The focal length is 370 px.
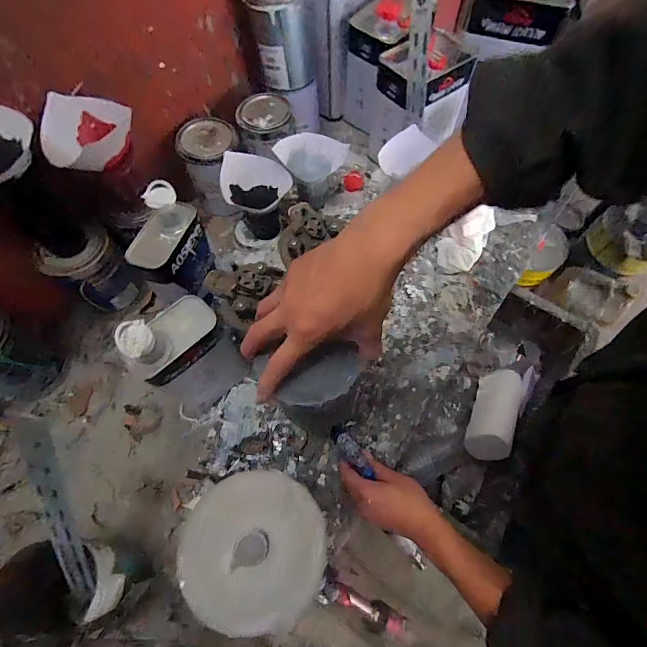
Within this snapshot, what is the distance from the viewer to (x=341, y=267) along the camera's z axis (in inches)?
11.25

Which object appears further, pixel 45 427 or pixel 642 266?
pixel 642 266

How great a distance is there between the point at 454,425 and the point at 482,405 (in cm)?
9.4

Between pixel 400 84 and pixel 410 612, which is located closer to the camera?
pixel 400 84

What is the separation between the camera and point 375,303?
28.5 centimetres

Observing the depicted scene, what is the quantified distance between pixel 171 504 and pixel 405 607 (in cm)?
97.8

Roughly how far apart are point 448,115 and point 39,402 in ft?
2.843

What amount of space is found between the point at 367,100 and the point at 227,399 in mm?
665

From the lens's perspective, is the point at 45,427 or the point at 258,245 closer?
the point at 45,427

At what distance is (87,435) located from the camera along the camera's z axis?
1.907ft

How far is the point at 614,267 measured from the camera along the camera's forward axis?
128.5 centimetres

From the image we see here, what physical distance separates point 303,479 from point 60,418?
1.275 ft

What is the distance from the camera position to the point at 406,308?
0.654 meters

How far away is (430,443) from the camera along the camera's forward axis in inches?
27.87

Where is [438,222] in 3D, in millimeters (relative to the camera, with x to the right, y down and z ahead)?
(83, -71, 268)

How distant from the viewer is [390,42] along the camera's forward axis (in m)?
0.721

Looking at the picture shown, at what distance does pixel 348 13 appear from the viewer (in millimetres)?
737

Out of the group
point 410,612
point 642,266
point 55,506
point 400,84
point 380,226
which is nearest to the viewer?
point 380,226

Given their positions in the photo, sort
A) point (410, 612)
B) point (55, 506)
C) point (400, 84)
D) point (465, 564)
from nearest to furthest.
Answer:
point (465, 564) < point (55, 506) < point (400, 84) < point (410, 612)

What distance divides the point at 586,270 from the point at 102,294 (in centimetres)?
145.4

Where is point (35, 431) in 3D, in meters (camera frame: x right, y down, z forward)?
(-0.433, 0.166, 0.575)

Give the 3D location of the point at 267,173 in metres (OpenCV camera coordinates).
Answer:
(-0.096, -0.262, 0.689)

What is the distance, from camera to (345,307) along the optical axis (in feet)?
0.949
